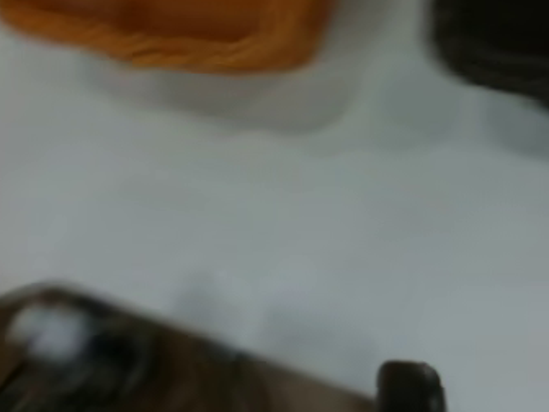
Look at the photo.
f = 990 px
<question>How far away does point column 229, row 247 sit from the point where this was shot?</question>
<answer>54.5 cm</answer>
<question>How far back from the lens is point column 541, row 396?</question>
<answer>45.1 cm</answer>
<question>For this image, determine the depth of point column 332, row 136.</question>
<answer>53.6 cm</answer>
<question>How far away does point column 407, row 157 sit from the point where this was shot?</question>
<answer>51.3 cm</answer>
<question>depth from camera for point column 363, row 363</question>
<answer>49.3 cm</answer>
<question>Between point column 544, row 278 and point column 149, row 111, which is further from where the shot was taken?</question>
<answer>Point column 149, row 111</answer>
